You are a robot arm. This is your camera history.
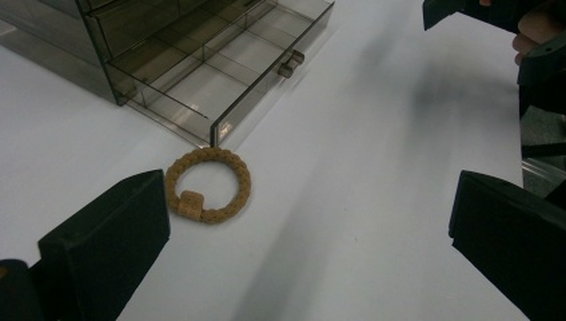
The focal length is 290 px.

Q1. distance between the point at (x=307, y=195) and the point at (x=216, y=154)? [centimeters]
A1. 7.0 centimeters

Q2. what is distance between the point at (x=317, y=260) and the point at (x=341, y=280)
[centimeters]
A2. 1.8 centimeters

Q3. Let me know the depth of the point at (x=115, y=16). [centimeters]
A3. 18.5 centimeters

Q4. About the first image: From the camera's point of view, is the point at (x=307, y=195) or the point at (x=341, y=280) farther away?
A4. the point at (x=307, y=195)

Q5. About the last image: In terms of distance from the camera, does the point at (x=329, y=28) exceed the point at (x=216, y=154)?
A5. yes

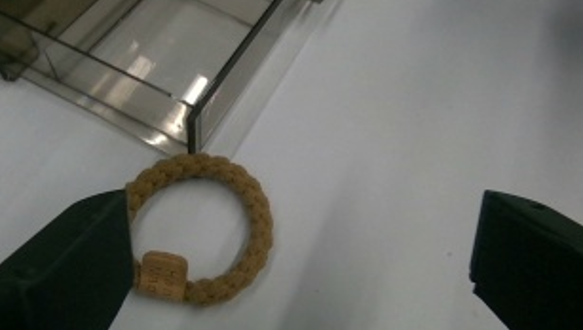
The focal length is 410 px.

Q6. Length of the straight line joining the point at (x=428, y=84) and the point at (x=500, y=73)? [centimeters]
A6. 4.1 centimeters

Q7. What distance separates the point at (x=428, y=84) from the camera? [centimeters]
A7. 19.9 centimeters

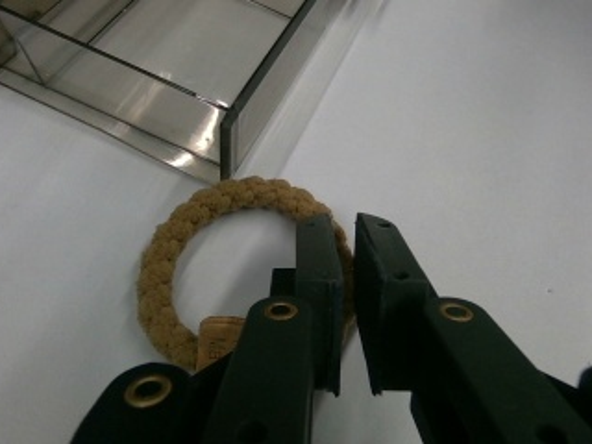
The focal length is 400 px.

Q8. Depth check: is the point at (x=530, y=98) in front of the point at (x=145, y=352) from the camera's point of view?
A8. no

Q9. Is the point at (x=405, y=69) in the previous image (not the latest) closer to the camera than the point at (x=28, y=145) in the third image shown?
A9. no

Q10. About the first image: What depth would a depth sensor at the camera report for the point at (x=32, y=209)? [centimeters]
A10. 16.9 centimeters

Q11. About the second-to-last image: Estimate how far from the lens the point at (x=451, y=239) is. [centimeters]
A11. 16.1 centimeters

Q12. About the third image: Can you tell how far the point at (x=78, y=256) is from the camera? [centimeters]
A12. 10.8 centimeters

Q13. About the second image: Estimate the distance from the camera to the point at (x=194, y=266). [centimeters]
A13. 13.9 centimeters

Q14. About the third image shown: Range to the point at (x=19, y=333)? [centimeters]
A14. 9.9 centimeters

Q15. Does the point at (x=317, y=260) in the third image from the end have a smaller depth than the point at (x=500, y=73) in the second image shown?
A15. yes

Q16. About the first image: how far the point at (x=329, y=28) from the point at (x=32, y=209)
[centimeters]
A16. 31.9 centimeters

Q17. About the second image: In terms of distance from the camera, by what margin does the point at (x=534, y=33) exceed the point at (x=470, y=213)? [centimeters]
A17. 6.1 centimeters

